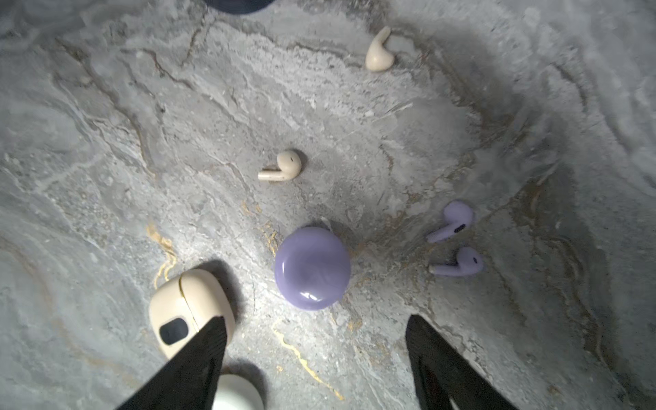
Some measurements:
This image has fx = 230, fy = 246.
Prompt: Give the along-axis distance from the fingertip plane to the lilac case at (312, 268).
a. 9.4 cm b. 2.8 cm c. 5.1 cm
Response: c. 5.1 cm

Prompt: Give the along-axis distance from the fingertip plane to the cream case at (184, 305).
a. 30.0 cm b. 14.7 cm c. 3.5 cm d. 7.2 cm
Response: c. 3.5 cm

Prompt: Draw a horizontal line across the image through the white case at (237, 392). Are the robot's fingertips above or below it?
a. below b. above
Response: b. above

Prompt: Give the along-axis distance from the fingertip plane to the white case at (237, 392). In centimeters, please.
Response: 1.7 cm

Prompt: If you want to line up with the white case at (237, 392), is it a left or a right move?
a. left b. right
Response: a. left

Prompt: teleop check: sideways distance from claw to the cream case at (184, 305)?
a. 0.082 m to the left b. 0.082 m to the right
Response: a. 0.082 m to the left

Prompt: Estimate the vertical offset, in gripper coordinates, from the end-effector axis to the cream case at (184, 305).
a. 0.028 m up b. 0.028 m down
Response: b. 0.028 m down

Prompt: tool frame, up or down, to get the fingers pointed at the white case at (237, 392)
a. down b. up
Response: a. down

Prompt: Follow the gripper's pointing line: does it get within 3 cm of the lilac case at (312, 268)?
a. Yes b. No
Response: a. Yes

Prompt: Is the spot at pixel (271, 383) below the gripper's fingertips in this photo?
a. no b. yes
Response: b. yes

